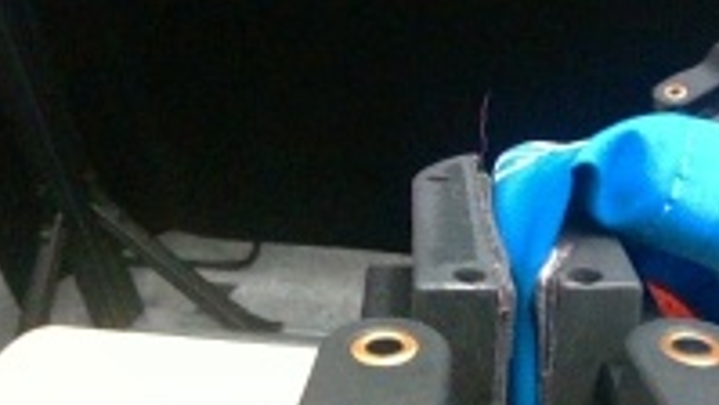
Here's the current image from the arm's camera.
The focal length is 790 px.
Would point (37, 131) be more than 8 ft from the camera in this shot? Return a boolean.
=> false
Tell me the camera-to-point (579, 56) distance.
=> approx. 4.1 ft
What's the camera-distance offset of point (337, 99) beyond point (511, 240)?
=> approx. 4.7 ft
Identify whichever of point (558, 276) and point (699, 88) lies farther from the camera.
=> point (699, 88)
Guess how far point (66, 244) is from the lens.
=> approx. 5.2 ft
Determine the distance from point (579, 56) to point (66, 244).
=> approx. 3.4 ft
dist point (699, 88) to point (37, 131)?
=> approx. 4.7 ft
